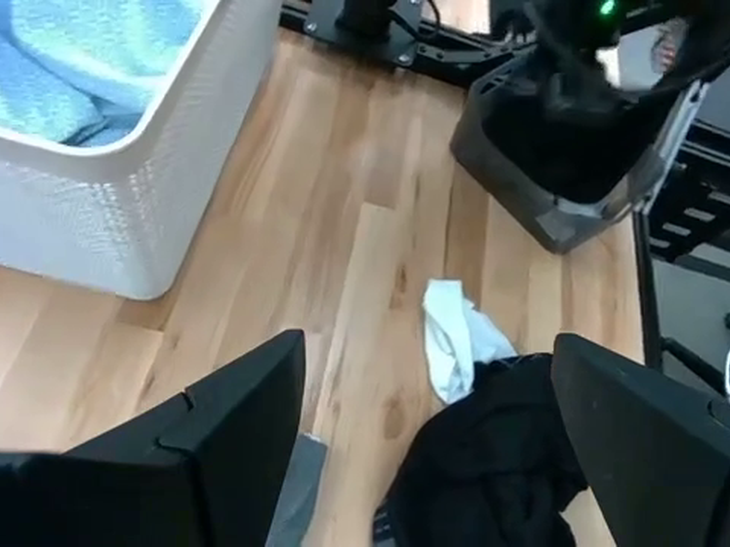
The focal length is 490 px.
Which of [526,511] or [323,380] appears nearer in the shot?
[526,511]

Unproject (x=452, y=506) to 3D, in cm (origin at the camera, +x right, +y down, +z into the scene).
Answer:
(6.5, 17.4, 36.1)

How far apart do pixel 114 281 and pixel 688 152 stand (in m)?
0.682

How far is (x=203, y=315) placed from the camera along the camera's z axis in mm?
414

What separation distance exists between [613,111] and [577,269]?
0.185 meters

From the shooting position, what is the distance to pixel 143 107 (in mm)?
331

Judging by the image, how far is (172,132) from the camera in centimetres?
27.0

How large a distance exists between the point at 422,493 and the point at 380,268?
20.1 centimetres

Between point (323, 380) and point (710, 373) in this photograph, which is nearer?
point (323, 380)

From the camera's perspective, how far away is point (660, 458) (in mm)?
69

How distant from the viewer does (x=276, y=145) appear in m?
0.504

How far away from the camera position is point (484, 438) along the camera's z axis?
374mm

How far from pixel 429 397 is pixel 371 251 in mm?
147

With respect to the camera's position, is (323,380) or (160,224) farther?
(323,380)

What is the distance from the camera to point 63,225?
282mm

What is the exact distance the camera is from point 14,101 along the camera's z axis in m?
0.311

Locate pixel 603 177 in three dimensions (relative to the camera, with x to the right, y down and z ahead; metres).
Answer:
(0.251, -0.102, 0.508)
